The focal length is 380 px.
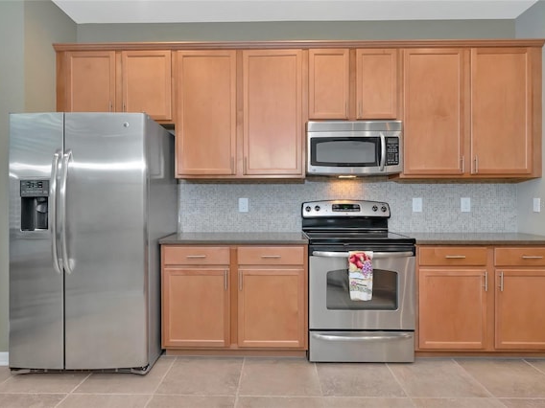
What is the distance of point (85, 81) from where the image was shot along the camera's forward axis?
310 centimetres

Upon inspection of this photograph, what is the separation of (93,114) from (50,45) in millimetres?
1071

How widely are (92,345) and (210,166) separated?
5.09ft

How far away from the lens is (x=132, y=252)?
8.24ft

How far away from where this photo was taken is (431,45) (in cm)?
305

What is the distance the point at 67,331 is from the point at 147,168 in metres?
1.21

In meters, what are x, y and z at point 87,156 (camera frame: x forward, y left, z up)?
(2.48, 1.22, 0.31)

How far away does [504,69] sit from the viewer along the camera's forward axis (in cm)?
307

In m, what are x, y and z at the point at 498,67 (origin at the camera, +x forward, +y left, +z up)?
(3.07, -1.81, 1.10)

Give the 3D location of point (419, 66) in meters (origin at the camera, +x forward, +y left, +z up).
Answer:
(3.06, -1.18, 1.11)

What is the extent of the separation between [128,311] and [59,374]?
26.0 inches

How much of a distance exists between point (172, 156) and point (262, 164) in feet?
2.53

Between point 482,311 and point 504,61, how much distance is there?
198 centimetres

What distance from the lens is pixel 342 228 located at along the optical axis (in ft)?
11.1

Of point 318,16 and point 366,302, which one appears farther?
point 318,16

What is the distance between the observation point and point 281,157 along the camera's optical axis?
3.09 meters

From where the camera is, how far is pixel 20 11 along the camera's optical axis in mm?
2714

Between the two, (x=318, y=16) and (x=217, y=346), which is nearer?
(x=217, y=346)

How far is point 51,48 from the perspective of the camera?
304cm

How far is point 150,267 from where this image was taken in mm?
2589

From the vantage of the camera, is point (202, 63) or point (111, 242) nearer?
point (111, 242)
